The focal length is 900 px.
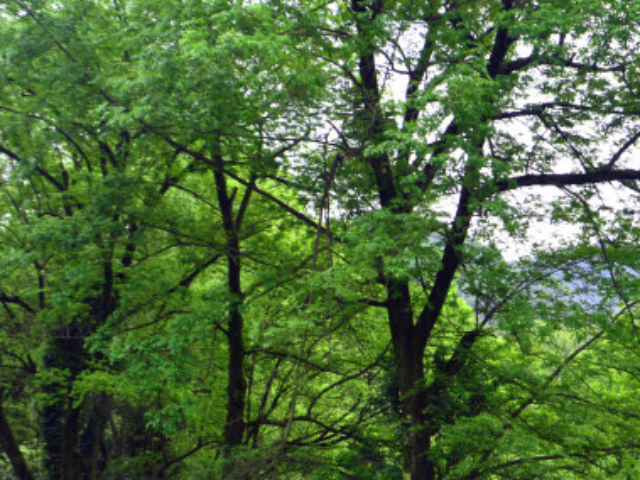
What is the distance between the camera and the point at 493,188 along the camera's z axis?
1283 centimetres

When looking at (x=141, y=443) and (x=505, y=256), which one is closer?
(x=505, y=256)

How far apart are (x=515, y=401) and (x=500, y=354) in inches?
49.2

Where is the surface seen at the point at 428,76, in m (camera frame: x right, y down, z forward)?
(1.63, -2.38, 13.37)

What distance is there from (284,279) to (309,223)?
3.67 ft

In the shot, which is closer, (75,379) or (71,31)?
(71,31)

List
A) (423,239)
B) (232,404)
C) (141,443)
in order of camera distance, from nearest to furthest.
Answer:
(423,239) < (232,404) < (141,443)

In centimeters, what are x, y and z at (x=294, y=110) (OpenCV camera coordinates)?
(-31, -194, 1423)

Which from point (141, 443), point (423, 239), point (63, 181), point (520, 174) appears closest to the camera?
point (423, 239)

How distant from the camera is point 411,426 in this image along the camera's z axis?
571 inches

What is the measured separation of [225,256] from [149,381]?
11.7 ft

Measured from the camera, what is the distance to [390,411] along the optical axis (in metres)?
16.0

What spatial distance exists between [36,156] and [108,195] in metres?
6.14

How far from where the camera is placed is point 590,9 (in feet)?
35.3

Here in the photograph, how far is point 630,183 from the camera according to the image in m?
13.4

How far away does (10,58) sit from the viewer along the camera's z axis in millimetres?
14169

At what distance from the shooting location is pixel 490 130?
11.9 meters

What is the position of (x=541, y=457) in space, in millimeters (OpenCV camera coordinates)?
(3435, 3387, 13453)

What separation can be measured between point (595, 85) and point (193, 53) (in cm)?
606

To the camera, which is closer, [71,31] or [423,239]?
[423,239]

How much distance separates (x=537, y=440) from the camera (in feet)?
45.4

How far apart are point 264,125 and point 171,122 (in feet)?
4.46

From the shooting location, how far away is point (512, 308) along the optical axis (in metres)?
13.3
